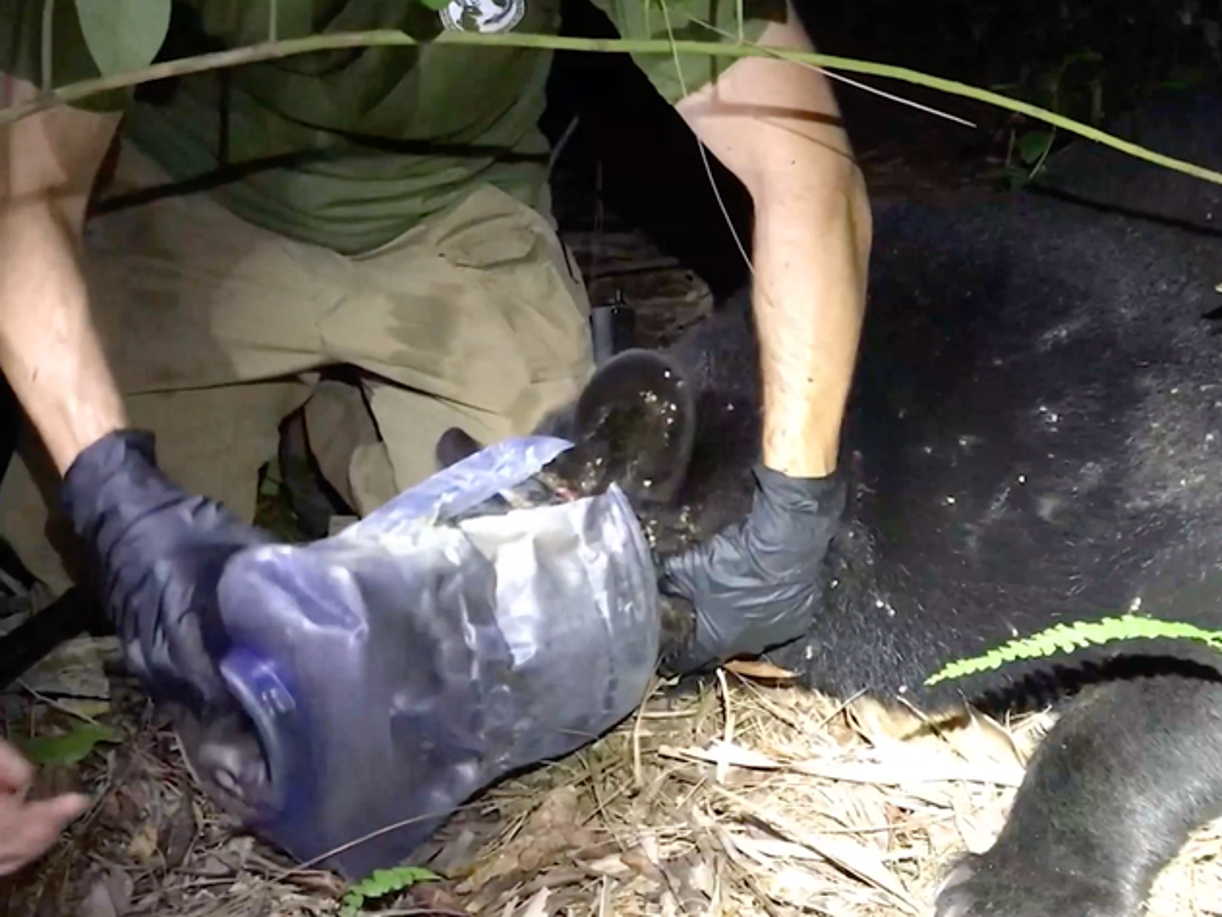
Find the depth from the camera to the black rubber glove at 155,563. 133 centimetres
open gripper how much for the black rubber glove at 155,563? 11 centimetres
